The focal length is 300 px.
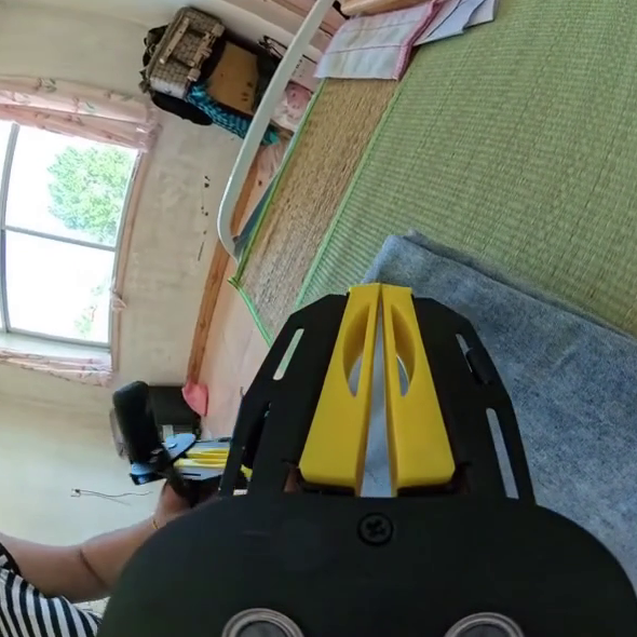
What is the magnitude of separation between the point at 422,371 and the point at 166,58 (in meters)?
1.945

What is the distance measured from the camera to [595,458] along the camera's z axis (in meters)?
0.114

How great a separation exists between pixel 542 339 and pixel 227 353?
2.553 metres

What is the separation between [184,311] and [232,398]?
1.078 m

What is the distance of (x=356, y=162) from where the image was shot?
0.392 m

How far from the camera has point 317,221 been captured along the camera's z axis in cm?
45.3

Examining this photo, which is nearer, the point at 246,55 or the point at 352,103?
the point at 352,103

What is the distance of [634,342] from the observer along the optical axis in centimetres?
10.6

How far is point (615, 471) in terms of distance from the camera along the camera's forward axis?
0.336 ft

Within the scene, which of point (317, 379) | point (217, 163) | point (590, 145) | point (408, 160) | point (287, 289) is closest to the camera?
point (317, 379)

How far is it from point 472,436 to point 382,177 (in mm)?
349

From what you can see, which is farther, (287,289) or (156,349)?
(156,349)

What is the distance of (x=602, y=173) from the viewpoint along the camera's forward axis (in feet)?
0.455

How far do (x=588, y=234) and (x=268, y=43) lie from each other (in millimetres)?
1961

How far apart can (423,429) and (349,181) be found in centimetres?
40.1

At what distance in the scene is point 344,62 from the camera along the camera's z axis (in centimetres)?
43.4

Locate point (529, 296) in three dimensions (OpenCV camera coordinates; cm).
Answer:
(13.2, -1.2, 15.9)

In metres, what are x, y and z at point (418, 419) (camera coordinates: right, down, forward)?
(0.023, 0.025, 0.069)

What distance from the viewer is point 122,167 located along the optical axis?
2.035m

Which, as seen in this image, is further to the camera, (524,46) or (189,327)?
(189,327)

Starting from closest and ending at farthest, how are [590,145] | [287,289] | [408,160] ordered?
[590,145], [408,160], [287,289]

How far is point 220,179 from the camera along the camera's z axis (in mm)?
2342

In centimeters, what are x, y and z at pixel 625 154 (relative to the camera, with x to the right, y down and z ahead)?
(21.7, -11.7, 12.1)
